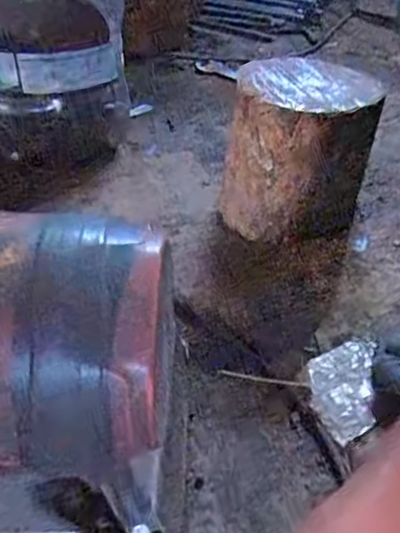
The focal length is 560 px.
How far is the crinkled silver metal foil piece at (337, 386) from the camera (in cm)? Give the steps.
Edges: (343, 343), (342, 447)
True size ≈ 10.6 cm
Size in pixels = sqrt((343 - 342)^2 + (447 - 343)^2) = 104 px
Depth = focal length * true size / size in pixels = 560 * 10.6 / 104 = 57.1 cm
